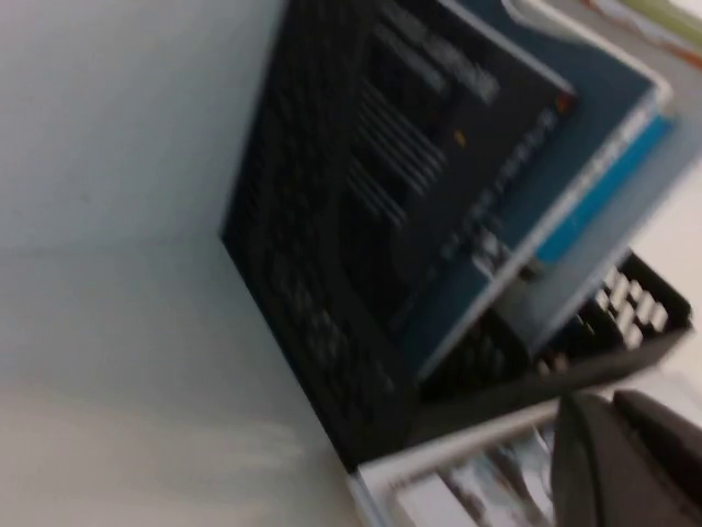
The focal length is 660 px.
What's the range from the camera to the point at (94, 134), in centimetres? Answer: I'd say 44.3 centimetres.
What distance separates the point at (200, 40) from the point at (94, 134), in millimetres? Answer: 94 millimetres
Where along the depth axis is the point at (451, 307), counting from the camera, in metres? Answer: Approximately 0.394 metres.
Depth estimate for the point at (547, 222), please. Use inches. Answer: Its depth is about 13.9 inches.
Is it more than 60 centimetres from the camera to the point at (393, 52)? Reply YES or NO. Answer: NO
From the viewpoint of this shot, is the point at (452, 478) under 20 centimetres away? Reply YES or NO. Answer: NO
